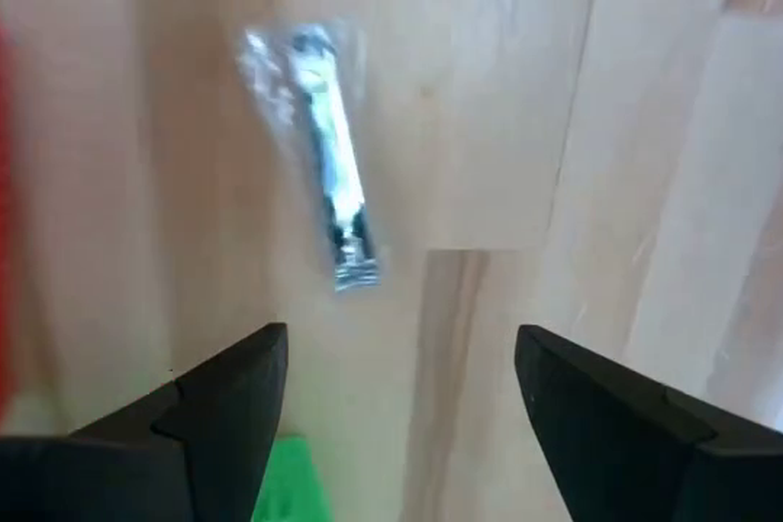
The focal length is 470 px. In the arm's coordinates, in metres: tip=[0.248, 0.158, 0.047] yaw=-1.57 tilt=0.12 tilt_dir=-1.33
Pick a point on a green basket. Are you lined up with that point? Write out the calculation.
Green basket: pixel (292, 495)
Spot straight below the gripper: (374, 271)
Gap right in the picture ≈ -0.030 m
Gap up in the picture ≈ -0.076 m
Picture right, in the arm's axes = (cos(yaw), sin(yaw)) = (cos(-1.57), sin(-1.57)) = (0.001, -1.000)
Picture up, in the arm's axes = (-sin(yaw), cos(yaw)) = (1.000, 0.001)
Move = gap right × picture right + gap up × picture up = -0.030 × (0.001, -1.000) + (-0.076) × (1.000, 0.001) = (-0.076, 0.030) m
Goal = tip + move = (0.248, 0.158) + (-0.076, 0.030) = (0.172, 0.188) m
Length of the move = √((-0.076)² + 0.030²) = 0.082 m
Lined up (within 0.02 m)? 0.082 ≥ 0.02, so no
